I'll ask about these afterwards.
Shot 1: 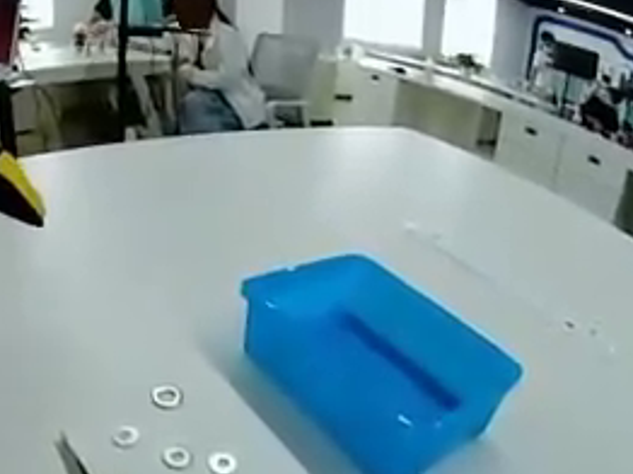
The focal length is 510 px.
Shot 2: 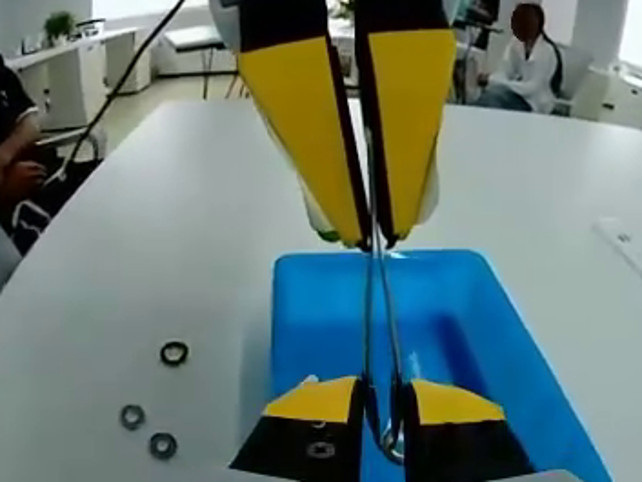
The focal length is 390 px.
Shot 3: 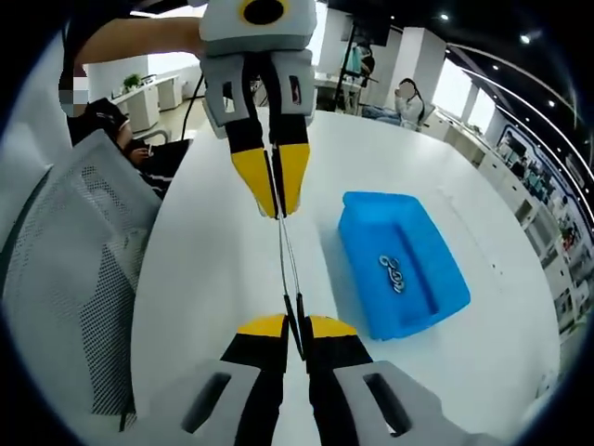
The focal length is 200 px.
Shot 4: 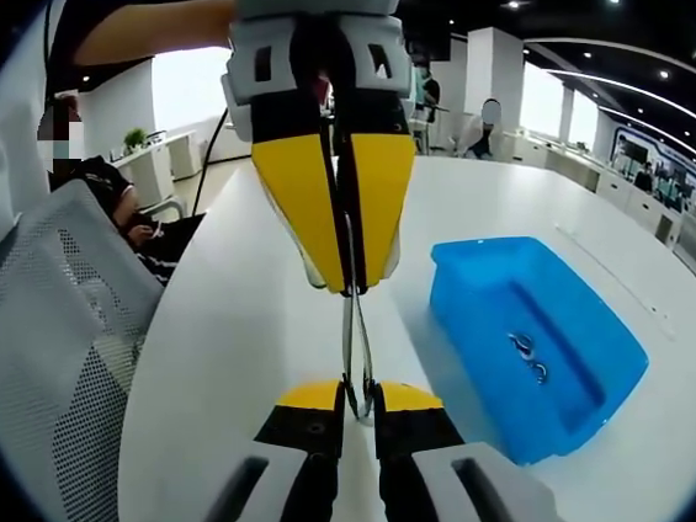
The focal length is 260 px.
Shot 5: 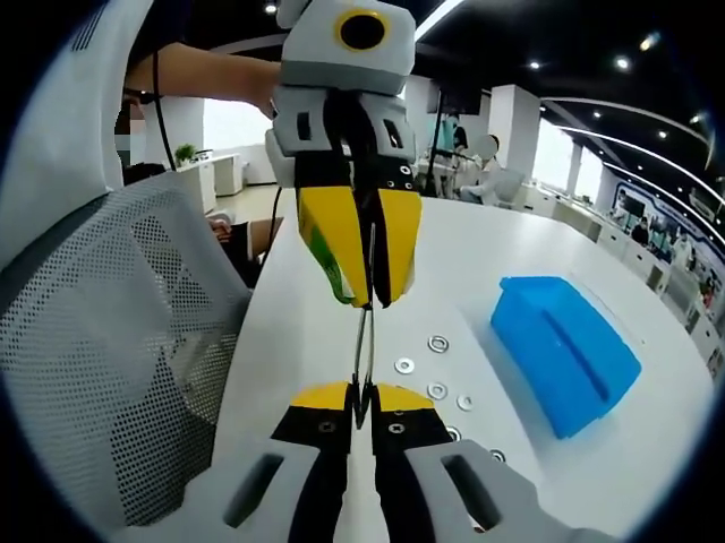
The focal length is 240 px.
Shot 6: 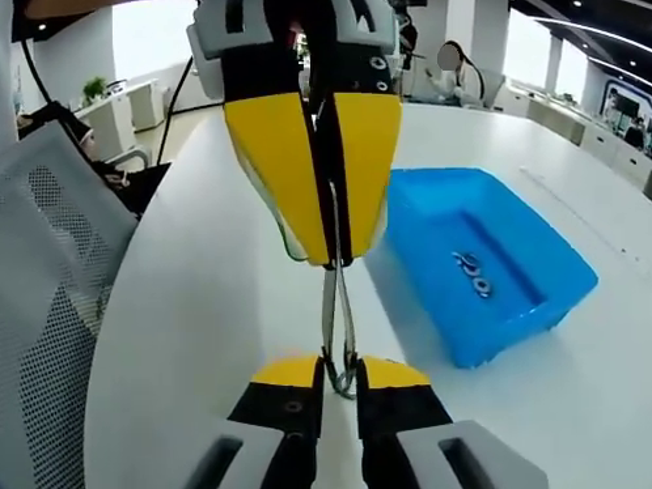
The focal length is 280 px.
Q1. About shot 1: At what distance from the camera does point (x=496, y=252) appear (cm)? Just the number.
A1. 63.7

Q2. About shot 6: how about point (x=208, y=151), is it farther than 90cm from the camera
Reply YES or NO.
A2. NO.

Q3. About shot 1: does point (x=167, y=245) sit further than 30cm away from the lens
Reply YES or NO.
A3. YES.

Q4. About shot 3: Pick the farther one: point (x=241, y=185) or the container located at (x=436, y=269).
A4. point (x=241, y=185)

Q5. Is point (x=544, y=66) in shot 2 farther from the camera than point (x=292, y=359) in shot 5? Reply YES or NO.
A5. YES.

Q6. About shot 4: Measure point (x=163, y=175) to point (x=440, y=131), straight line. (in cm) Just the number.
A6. 325.1

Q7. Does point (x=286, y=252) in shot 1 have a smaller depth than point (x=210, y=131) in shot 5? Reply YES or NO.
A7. YES.

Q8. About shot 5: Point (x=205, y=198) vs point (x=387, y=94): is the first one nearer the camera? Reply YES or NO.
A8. NO.

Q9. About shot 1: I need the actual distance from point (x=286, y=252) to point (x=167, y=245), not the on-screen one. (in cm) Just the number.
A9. 11.8

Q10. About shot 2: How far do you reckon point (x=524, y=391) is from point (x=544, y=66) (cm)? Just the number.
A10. 219.4

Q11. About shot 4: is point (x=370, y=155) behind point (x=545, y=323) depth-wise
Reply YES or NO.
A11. NO.

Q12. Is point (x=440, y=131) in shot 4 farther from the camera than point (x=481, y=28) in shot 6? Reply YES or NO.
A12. NO.

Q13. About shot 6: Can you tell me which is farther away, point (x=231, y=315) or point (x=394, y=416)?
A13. point (x=231, y=315)

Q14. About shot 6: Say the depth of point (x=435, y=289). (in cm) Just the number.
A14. 16.6

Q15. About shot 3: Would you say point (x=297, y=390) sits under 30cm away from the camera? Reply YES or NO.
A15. YES.

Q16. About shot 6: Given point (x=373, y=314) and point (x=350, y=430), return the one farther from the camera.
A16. point (x=373, y=314)

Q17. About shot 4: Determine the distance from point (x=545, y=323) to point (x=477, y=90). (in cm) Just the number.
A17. 448.4

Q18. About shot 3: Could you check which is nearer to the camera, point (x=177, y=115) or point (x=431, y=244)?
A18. point (x=431, y=244)

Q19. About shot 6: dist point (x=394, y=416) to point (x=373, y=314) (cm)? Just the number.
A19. 11.6

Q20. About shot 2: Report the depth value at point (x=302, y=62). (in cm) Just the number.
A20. 7.9

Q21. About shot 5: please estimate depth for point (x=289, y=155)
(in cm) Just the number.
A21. 9.0

